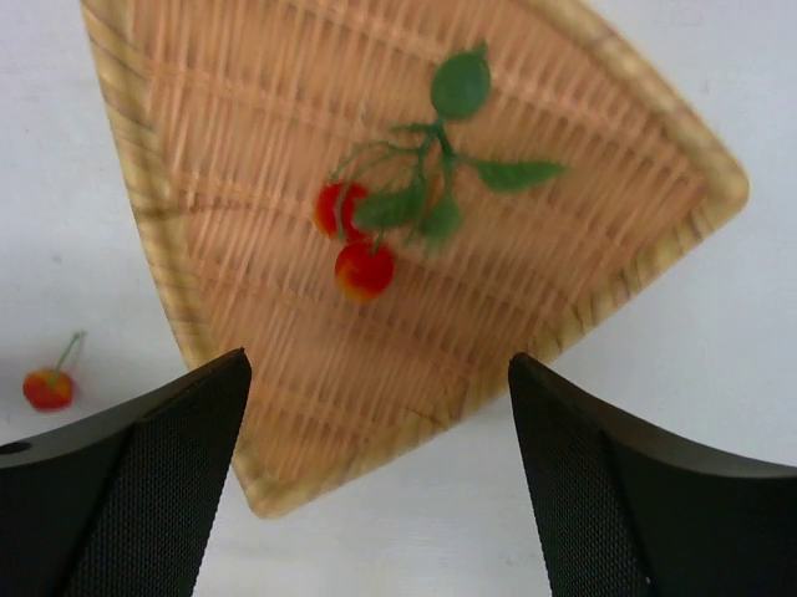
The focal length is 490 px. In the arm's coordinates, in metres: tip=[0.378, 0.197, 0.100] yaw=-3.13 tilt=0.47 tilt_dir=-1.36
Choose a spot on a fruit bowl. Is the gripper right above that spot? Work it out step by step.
Fruit bowl: pixel (147, 212)
Spot straight below the gripper: (401, 276)
Error right in the image ≈ -0.096 m
Error up in the image ≈ 0.032 m
Image right, in the arm's axes = (cos(yaw), sin(yaw)) = (cos(-3.13), sin(-3.13)) = (-1.000, -0.012)
Image up, in the arm's axes = (-sin(yaw), cos(yaw)) = (0.012, -1.000)
Move = error right * image right + error up * image up = -0.096 * (-1.000, -0.012) + 0.032 * (0.012, -1.000) = (0.096, -0.031) m
New position = tip + move = (0.378, 0.197) + (0.096, -0.031) = (0.474, 0.166) m
Length of the move = sqrt(0.096^2 + (-0.031)^2) = 0.101 m
Lined up (within 0.02 m)? 0.101 >= 0.02, so no
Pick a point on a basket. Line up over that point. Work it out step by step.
Basket: pixel (237, 299)
Spot straight below the gripper: (401, 276)
Error right in the image ≈ -0.070 m
Error up in the image ≈ -0.008 m
Image right, in the arm's axes = (cos(yaw), sin(yaw)) = (cos(-3.13), sin(-3.13)) = (-1.000, -0.012)
Image up, in the arm's axes = (-sin(yaw), cos(yaw)) = (0.012, -1.000)
Move = error right * image right + error up * image up = -0.070 * (-1.000, -0.012) + (-0.008) * (0.012, -1.000) = (0.070, 0.009) m
New position = tip + move = (0.378, 0.197) + (0.070, 0.009) = (0.448, 0.206) m
Length of the move = sqrt(0.070^2 + 0.009^2) = 0.071 m
Lined up to begin with (within 0.02 m)? 0.071 >= 0.02, so no
